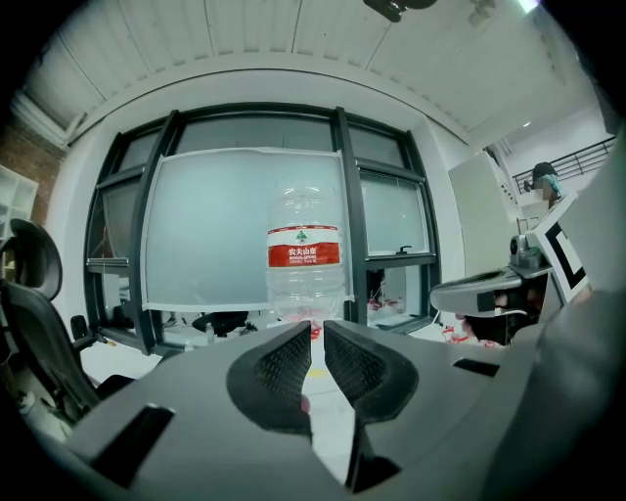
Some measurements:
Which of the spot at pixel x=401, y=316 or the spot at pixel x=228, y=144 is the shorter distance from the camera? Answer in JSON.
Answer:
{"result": "spot at pixel x=228, y=144"}
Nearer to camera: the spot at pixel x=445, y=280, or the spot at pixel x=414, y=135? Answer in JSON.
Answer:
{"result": "spot at pixel x=445, y=280"}
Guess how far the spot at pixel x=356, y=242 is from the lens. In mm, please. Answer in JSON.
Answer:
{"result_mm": 1014}
